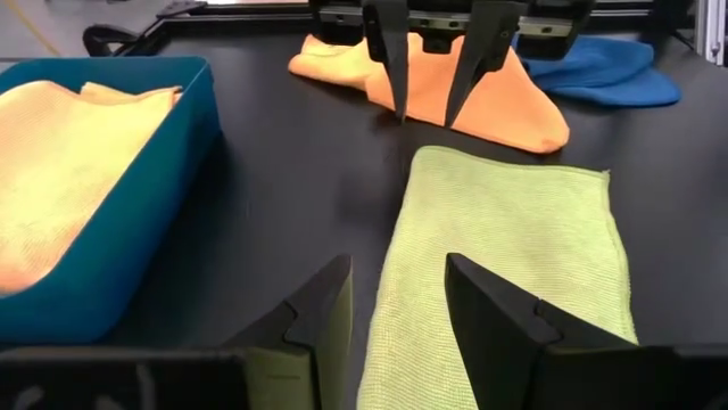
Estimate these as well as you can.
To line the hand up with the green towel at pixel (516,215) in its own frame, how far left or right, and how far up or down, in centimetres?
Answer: Go 10.2 cm right and 4.4 cm down.
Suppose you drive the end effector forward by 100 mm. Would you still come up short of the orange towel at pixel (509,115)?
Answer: yes
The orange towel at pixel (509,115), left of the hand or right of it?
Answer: Right.
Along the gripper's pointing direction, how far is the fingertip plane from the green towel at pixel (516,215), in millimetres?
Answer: Estimated 161 mm.
